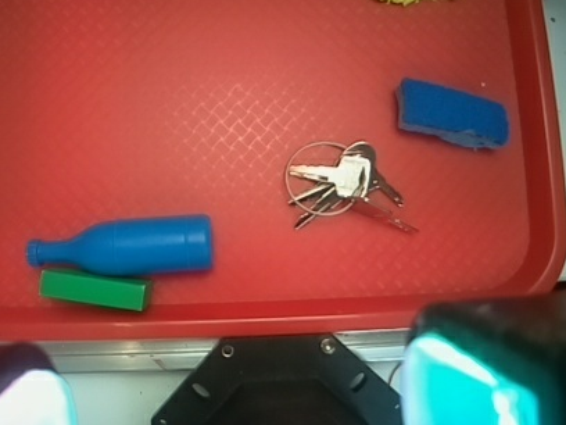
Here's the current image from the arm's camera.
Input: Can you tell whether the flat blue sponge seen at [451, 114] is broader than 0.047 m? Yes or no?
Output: no
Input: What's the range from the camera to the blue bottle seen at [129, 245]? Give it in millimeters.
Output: 253 mm
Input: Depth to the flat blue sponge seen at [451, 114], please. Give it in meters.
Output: 0.273 m
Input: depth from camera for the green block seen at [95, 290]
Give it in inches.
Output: 10.1 in
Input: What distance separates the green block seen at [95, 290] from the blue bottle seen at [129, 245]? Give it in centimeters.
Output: 3.3 cm
